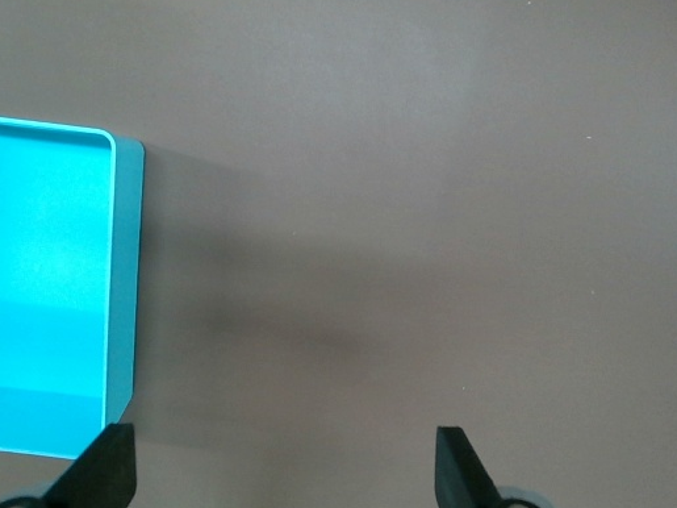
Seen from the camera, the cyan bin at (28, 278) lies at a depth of 55.5 centimeters.
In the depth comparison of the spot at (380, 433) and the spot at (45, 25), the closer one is the spot at (45, 25).
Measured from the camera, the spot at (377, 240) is 56.0 centimeters away.
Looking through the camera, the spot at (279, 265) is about 56.3 centimeters away.
